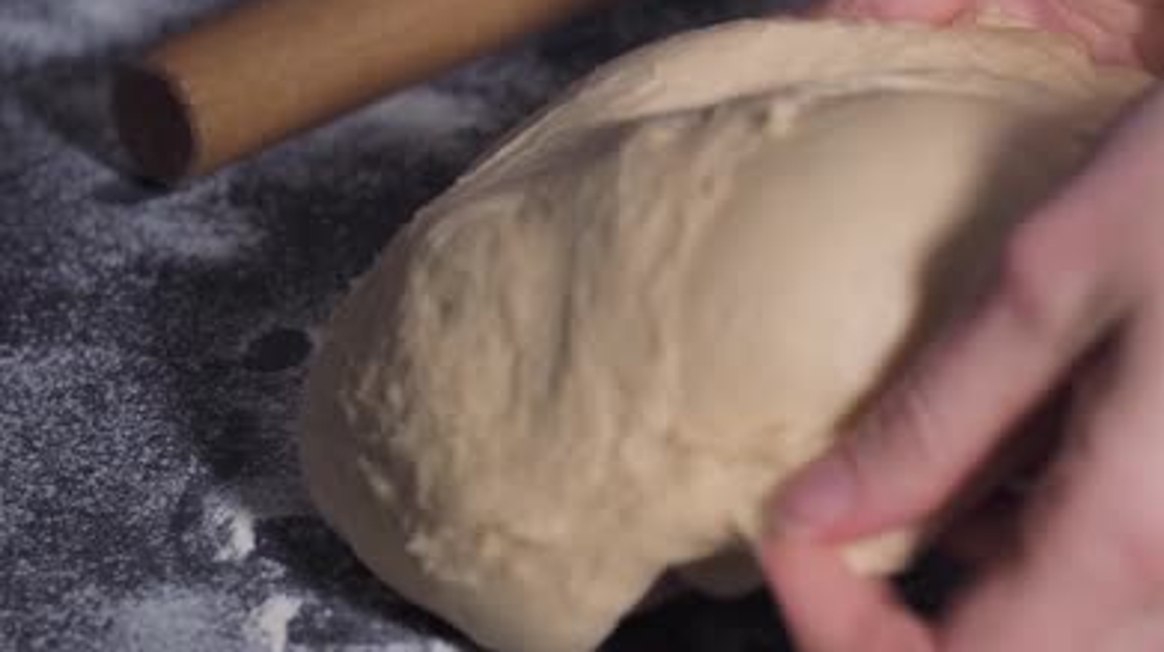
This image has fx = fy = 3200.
i need the depth for the dough near (671, 308)

61.3 centimeters

What's the overall length of the dough near (671, 308)?

17.0 centimeters

